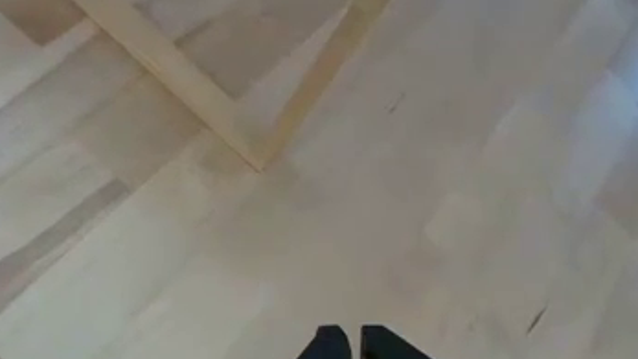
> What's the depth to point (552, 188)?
44.6 cm
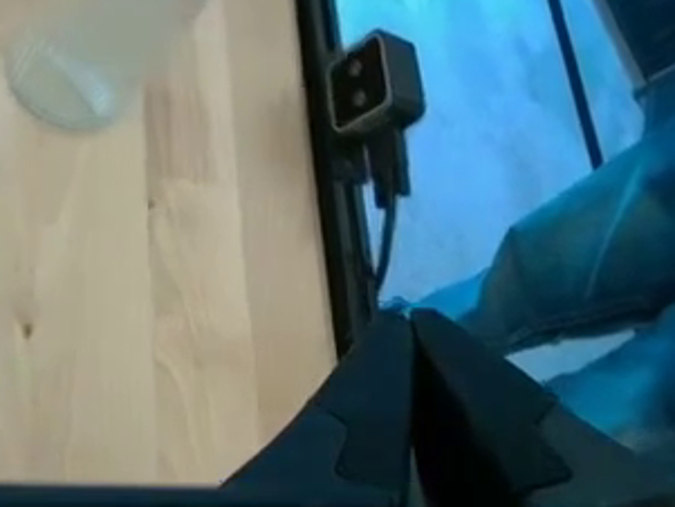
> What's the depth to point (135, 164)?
32.2 cm
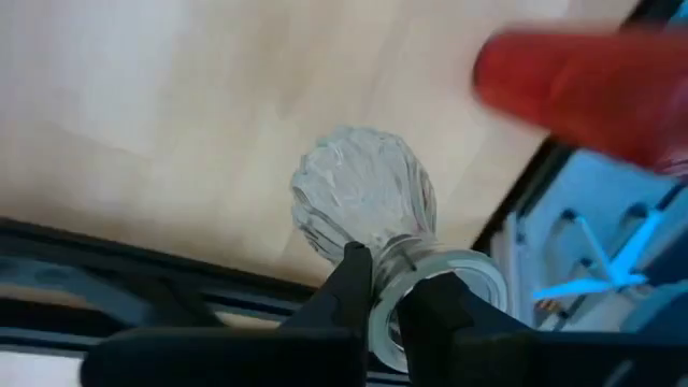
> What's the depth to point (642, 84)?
12.3 cm
